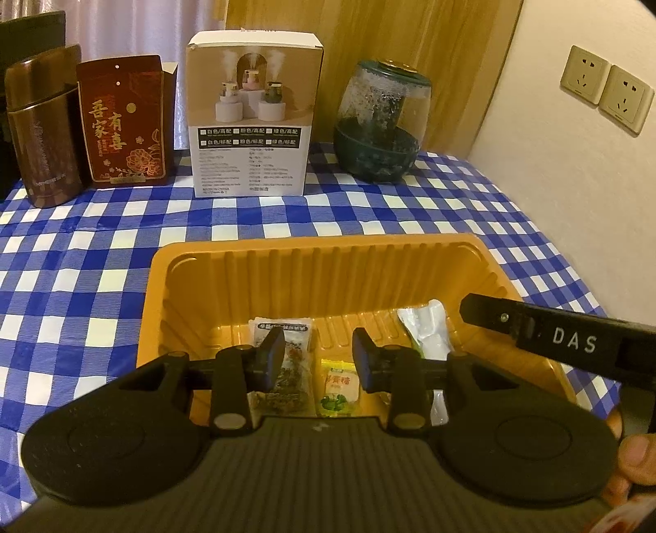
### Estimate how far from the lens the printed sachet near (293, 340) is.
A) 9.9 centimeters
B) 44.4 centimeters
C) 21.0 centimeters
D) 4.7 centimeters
C)

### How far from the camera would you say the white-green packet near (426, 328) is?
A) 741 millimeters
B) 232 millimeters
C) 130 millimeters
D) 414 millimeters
B)

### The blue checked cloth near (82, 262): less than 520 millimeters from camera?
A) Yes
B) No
A)

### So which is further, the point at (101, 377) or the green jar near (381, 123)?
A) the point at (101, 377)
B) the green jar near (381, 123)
B)

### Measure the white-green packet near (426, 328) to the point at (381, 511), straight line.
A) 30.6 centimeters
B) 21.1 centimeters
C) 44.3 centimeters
B)

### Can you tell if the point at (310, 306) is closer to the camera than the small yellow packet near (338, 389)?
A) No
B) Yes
A)

